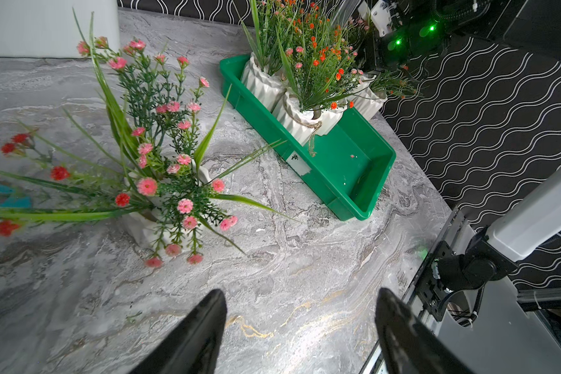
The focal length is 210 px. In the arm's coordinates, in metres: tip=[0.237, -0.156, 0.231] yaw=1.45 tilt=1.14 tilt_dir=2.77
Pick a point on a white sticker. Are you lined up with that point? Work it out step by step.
White sticker: at (299, 162)
Spot straight below the gripper: (213, 326)
Gap right in the image: about 0.091 m
Gap up in the image: about 0.244 m
Image right, in the arm's axes = (cos(yaw), sin(yaw)) = (cos(1.45), sin(1.45)) = (0.121, 0.993)
Image up, in the arm's axes = (-sin(yaw), cos(yaw)) = (-0.993, 0.121)
Move = gap right * image right + gap up * image up = 0.091 * (0.121, 0.993) + 0.244 * (-0.993, 0.121) = (-0.231, 0.120) m
Target = tip + move = (0.237, -0.156) + (-0.231, 0.120) = (0.006, -0.036) m
Length of the move = sqrt((-0.231)^2 + 0.120^2) = 0.260 m
Lined up (within 0.02 m)? 0.260 >= 0.02, so no
